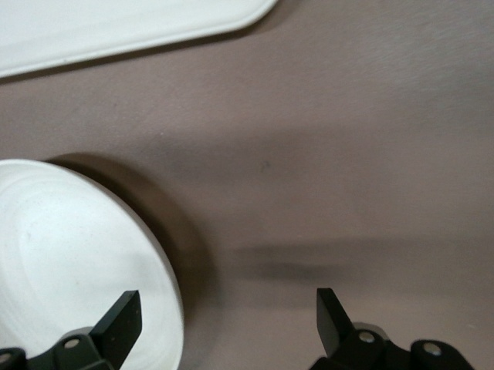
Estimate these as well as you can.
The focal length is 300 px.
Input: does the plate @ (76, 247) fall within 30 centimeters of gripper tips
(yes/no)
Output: Yes.
